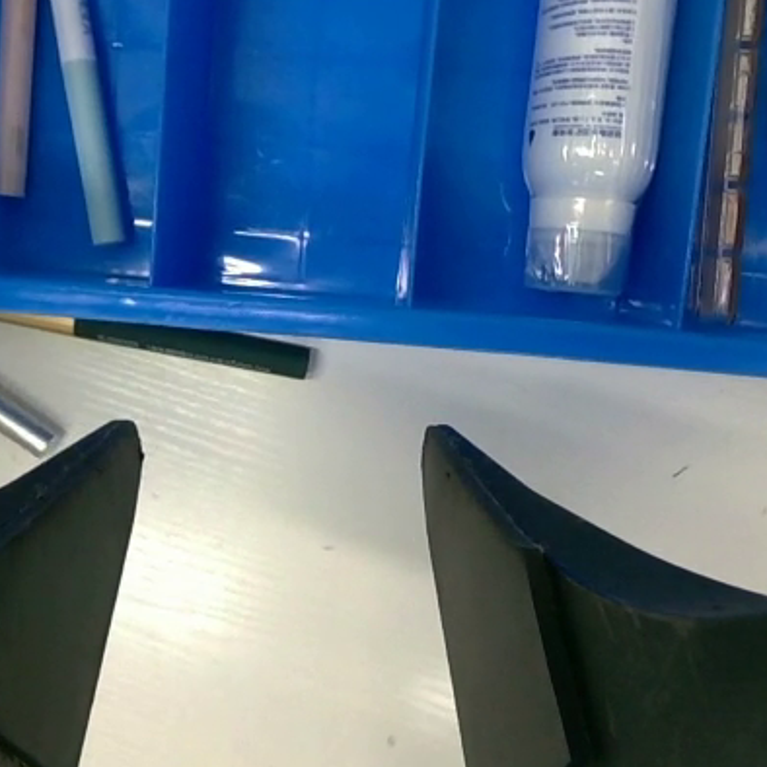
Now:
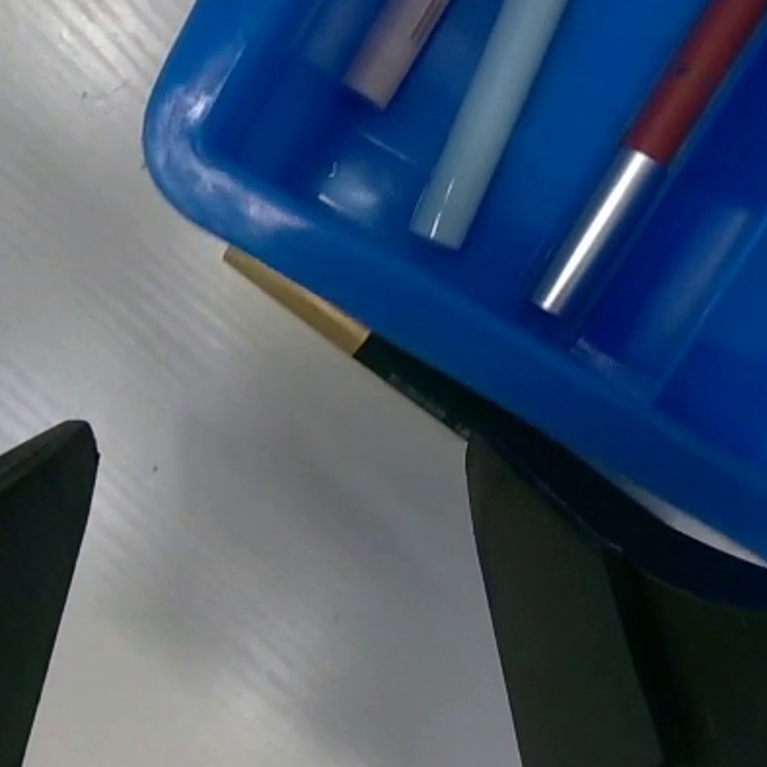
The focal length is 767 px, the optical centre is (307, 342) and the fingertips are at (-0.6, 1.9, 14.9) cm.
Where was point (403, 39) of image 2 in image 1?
[12, 154]
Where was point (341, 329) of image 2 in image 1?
[61, 323]
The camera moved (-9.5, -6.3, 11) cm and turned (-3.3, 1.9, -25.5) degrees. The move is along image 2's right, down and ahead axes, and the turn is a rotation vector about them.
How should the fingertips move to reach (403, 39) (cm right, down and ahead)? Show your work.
Match in image 1: (12, 154)
Lens distortion: small
With the camera's turn undone = (12, 154) rotated by (3.3, -1.9, 25.5) degrees = (101, -13)
Disparity in x = 101 - 403 = -302 px
Pixels from centre = 101 - 307 = -206 px
Depth = (focal length * move right - pixels from centre * move ahead) / disparity = (767 * (-9.5) - (-206) * 11) / (-302) = (-7286.5 - (-2266)) / (-302) = -5020.5 / (-302) = 16.6 cm
Right of the camera = (x - centre x) * depth / focal length = (403 - 307) * 16.6 / 767 = 2.1 cm
Down from the camera = (y - centre y) * depth / focal length = (39 - 342) * 16.6 / 767 = -6.6 cm
Offset = (right, down, depth) - fingertips = (2.1, -6.6, 16.6) - (-0.6, 1.9, 14.9) = (2.7, -8.5, 1.7) cm
Between the fingers? no
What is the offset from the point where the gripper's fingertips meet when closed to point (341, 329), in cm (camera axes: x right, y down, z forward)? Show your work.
Match in image 1: (61, 323)
Lens distortion: small
With the camera's turn undone = (61, 323) rotated by (3.3, -1.9, 25.5) degrees = (74, 168)
Disparity in x = 74 - 341 = -267 px
Pixels from centre = 74 - 307 = -233 px
Depth = (focal length * move right - pixels from centre * move ahead) / disparity = (767 * (-9.5) - (-233) * 11) / (-267) = (-7286.5 - (-2563)) / (-267) = -4723.5 / (-267) = 17.7 cm
Right of the camera = (x - centre x) * depth / focal length = (341 - 307) * 17.7 / 767 = 0.8 cm
Down from the camera = (y - centre y) * depth / focal length = (329 - 342) * 17.7 / 767 = -0.3 cm
Offset = (right, down, depth) - fingertips = (0.8, -0.3, 17.7) - (-0.6, 1.9, 14.9) = (1.4, -2.2, 2.8) cm
Between the fingers? no
